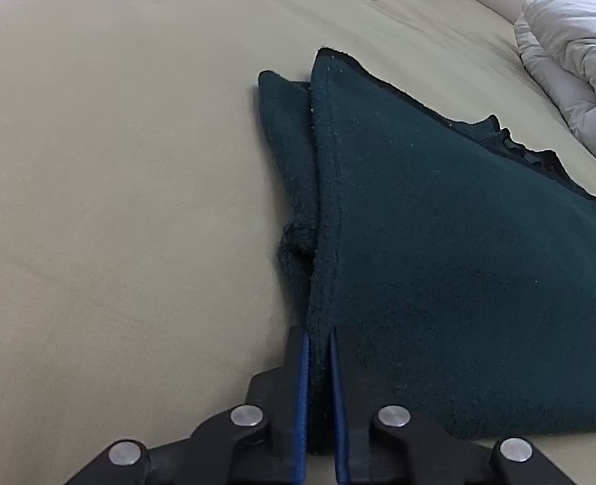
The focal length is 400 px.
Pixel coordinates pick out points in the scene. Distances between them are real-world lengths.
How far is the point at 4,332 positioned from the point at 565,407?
23.9 centimetres

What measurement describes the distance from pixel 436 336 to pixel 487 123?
268 mm

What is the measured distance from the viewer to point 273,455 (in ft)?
0.234

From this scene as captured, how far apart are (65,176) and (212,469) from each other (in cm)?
13.7

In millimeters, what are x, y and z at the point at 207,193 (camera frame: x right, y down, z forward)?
(-40, -22, 171)

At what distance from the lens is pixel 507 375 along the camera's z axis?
6.02 inches

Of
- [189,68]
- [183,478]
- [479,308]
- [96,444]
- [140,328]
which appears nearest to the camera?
[183,478]

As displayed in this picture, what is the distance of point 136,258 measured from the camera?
13.8cm

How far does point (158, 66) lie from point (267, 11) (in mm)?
187

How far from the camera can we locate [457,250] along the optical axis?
0.186 metres

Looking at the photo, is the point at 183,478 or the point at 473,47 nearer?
the point at 183,478

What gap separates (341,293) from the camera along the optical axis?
0.148 meters

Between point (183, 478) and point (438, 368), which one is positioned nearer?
point (183, 478)

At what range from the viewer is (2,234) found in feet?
0.395

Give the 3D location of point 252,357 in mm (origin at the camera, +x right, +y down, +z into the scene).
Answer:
(-16, 39, 132)

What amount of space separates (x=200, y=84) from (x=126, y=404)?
187 millimetres

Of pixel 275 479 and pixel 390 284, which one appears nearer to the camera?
pixel 275 479

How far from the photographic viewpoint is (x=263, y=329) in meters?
0.140

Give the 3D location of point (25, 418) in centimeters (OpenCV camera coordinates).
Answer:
(-8.1, 5.2, 8.9)

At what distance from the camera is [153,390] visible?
0.112 meters

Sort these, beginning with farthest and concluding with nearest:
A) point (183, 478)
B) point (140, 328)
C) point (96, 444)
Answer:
point (140, 328) > point (96, 444) > point (183, 478)

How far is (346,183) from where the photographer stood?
0.186 metres

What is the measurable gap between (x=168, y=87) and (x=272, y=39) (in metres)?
0.136
